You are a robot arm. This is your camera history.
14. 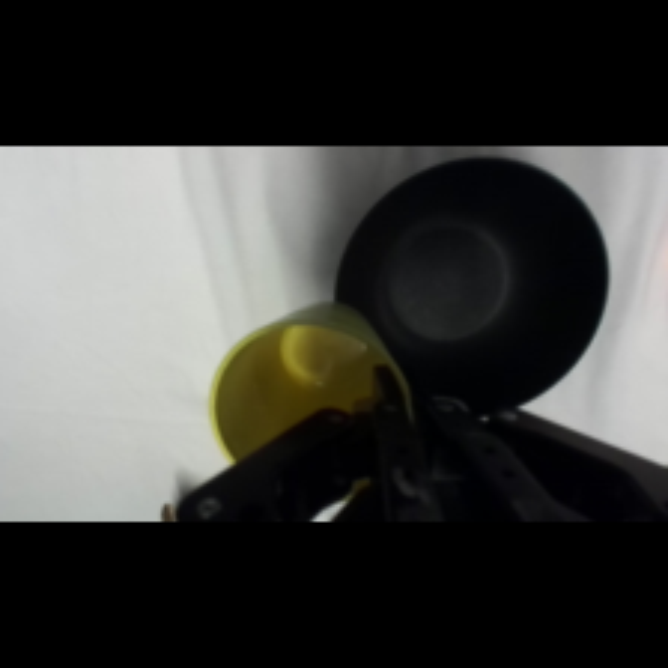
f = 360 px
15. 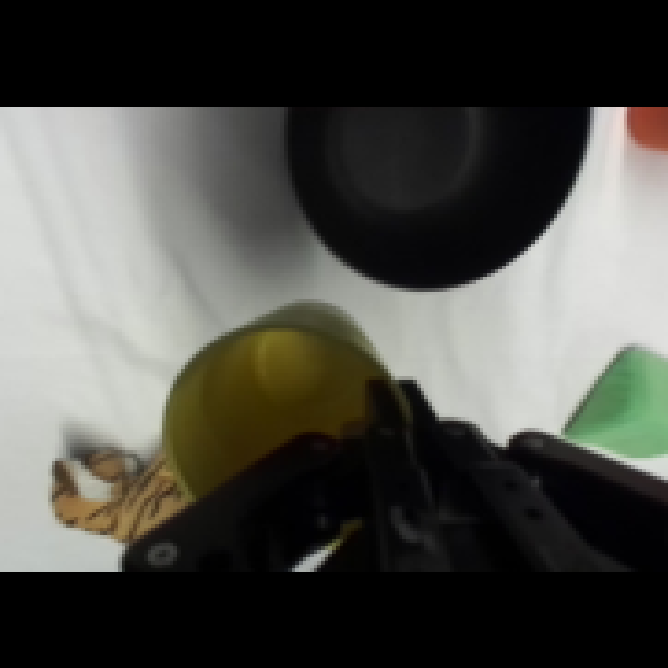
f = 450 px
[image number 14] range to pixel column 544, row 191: 22.1 cm
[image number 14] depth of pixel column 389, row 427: 10.1 cm
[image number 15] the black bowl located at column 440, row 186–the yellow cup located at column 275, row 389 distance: 20.0 cm
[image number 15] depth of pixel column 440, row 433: 11.6 cm
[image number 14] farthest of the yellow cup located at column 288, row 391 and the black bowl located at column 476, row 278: the black bowl
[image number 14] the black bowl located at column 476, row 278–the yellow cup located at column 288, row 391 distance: 18.2 cm
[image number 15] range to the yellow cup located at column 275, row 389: 20.1 cm
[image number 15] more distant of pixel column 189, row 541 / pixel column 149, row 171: pixel column 149, row 171
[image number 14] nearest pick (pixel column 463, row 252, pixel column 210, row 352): pixel column 463, row 252
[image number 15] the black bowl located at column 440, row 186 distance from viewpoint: 31.7 cm
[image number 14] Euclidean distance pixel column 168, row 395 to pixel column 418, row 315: 24.6 cm
